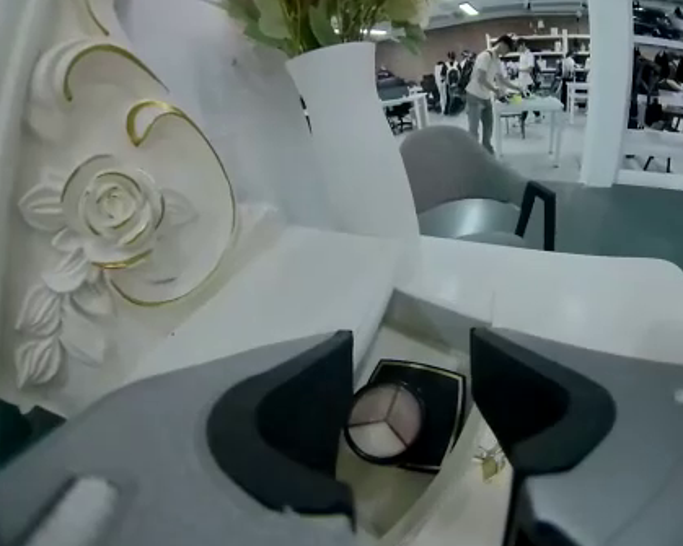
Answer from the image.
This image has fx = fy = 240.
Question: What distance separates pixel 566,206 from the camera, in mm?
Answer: That's 1234 mm.

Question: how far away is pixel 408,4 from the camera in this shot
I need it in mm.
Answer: Roughly 122 mm.

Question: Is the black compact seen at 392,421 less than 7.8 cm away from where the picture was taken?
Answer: no

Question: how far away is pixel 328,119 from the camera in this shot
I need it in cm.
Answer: I'd estimate 17.8 cm.

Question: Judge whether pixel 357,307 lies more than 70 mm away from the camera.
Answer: yes

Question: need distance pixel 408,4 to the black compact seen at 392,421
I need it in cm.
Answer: Approximately 30.5 cm.

